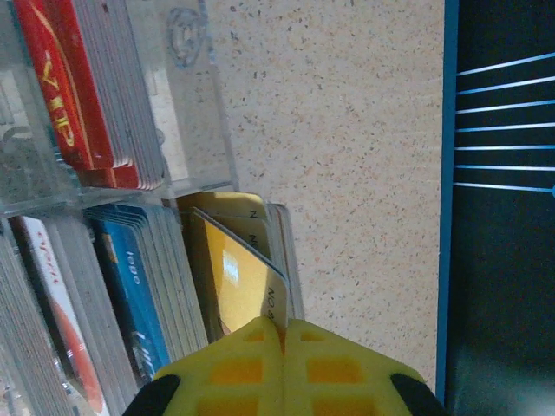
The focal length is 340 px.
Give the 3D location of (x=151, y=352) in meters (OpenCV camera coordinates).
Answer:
(-0.043, 0.048, 0.114)

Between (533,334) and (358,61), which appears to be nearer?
(358,61)

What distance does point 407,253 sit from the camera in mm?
323

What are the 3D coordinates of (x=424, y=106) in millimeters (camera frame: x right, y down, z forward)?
(133, -96, 307)

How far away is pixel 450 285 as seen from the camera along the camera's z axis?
389mm

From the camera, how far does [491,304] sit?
1.176 feet

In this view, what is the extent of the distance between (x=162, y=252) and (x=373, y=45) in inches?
9.51

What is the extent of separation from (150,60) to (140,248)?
0.127m

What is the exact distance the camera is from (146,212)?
0.103 metres

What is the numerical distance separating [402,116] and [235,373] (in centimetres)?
27.7

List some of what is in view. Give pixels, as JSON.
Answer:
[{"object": "clear compartment tray", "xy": [195, 104]}]

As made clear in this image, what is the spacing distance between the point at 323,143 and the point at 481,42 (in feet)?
0.675

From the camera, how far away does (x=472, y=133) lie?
0.338 m

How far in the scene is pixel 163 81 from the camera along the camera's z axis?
0.619 ft

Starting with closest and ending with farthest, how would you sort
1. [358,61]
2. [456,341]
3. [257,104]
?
[257,104], [358,61], [456,341]

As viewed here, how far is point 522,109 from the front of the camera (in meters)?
0.302

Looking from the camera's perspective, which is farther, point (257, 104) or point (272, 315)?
point (257, 104)

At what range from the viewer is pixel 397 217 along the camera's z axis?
30.8 centimetres
